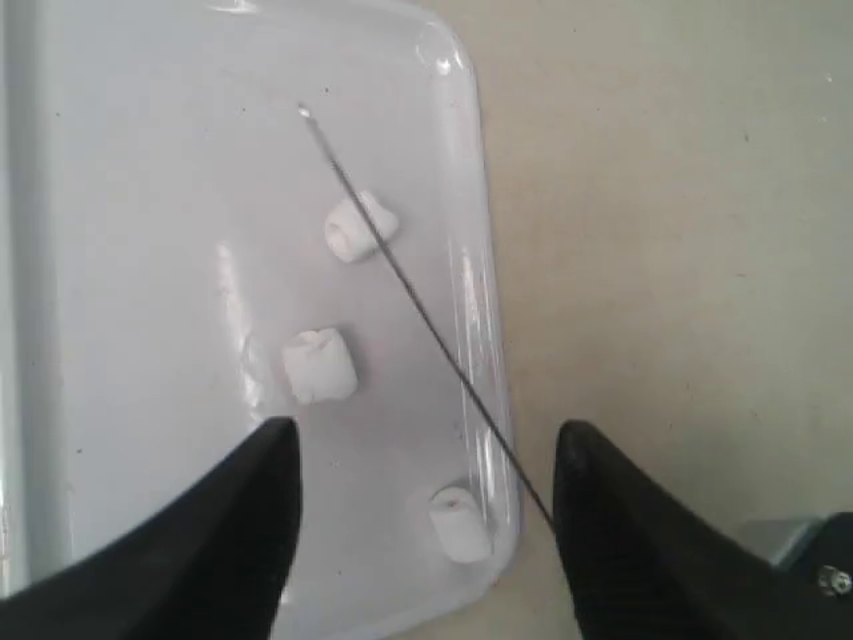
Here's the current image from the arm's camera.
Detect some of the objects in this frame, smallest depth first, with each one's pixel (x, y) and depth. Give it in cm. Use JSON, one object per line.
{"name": "white plastic tray", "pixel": [169, 195], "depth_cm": 23.4}
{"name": "white marshmallow", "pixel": [319, 367], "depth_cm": 25.6}
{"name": "white marshmallow", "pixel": [347, 235], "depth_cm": 26.9}
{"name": "white marshmallow", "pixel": [459, 523], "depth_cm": 28.4}

